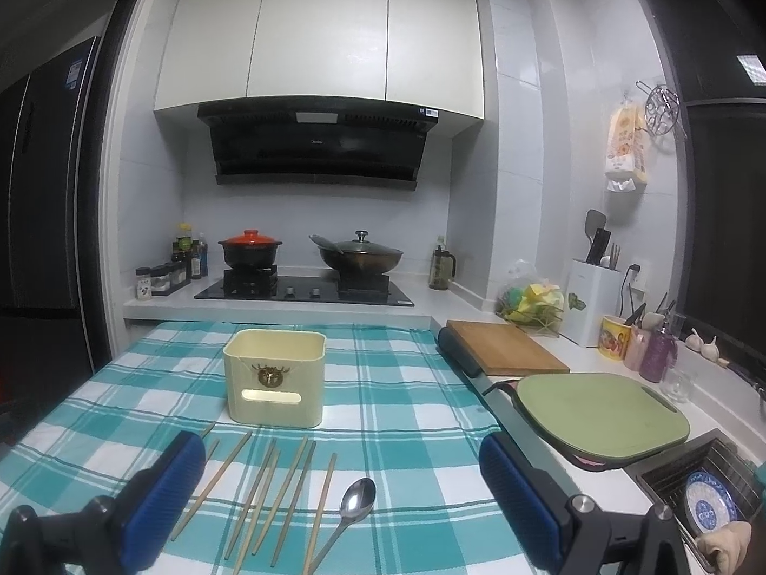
| depth to the wooden board at column 501, row 349 (cm) | 70 |
| width of the cream utensil holder at column 275, row 369 in scene (cm) | 16 |
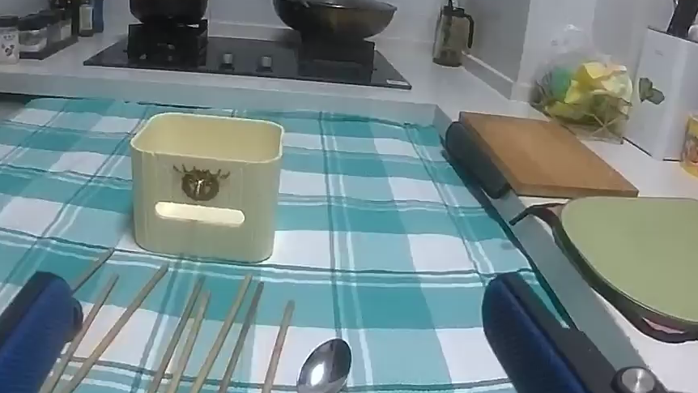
| depth to the cream utensil holder at column 204, row 175 (cm) | 50 |
